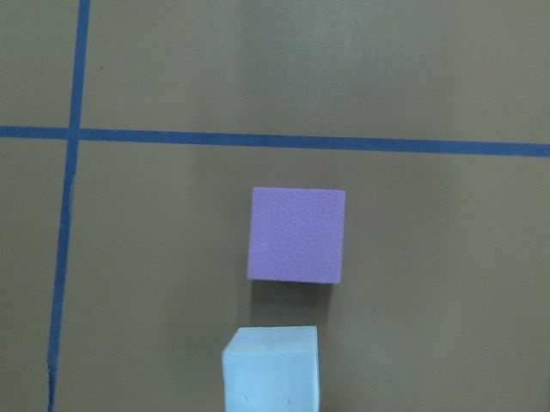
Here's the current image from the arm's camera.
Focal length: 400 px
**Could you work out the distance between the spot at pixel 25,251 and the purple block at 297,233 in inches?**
9.5

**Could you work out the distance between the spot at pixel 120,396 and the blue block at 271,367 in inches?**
6.0

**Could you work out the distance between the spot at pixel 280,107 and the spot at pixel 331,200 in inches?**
4.2

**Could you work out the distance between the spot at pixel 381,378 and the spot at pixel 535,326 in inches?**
4.9

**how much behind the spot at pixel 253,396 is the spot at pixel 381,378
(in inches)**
2.2

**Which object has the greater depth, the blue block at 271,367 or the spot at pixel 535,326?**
spot at pixel 535,326

